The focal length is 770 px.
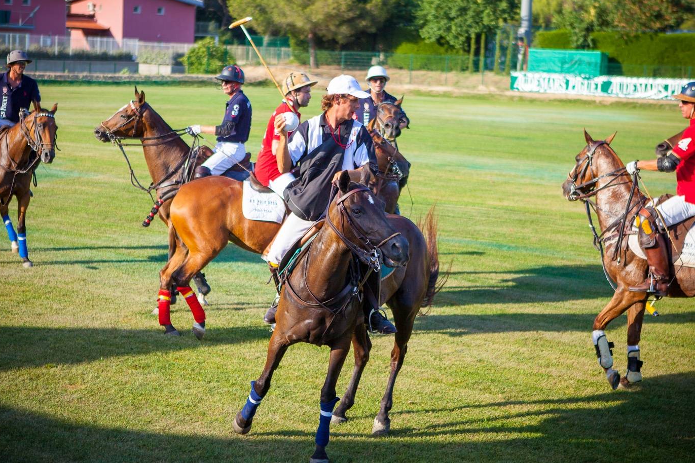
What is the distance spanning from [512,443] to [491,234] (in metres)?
8.60

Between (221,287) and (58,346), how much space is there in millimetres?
3081

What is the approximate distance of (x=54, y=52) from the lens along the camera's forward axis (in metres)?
53.3

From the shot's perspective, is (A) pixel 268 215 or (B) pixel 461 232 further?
(B) pixel 461 232

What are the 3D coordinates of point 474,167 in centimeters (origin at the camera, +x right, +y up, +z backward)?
(371, 187, -2263)

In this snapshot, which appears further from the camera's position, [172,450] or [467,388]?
[467,388]

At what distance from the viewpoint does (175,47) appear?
203 feet

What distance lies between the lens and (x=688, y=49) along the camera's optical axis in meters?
55.7

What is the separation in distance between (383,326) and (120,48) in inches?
2404

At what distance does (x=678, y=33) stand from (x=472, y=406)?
60.4m

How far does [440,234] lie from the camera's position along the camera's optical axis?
1447cm

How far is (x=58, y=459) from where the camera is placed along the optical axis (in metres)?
5.77

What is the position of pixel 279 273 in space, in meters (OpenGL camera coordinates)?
(-0.56, -0.34, -6.33)

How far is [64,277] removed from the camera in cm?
1061

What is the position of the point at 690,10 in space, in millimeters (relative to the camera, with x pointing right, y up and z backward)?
(27181, 17489, -60988)

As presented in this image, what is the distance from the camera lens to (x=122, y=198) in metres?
16.3

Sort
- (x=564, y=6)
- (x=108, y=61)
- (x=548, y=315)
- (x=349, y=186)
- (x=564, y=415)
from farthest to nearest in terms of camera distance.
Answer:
(x=564, y=6), (x=108, y=61), (x=548, y=315), (x=564, y=415), (x=349, y=186)

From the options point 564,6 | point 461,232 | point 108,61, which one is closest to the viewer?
point 461,232

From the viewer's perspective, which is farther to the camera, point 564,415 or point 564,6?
point 564,6

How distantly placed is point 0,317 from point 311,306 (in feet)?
15.5

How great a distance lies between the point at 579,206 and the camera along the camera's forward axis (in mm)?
18301

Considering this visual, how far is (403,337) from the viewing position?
700cm

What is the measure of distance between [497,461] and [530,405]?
1.34m
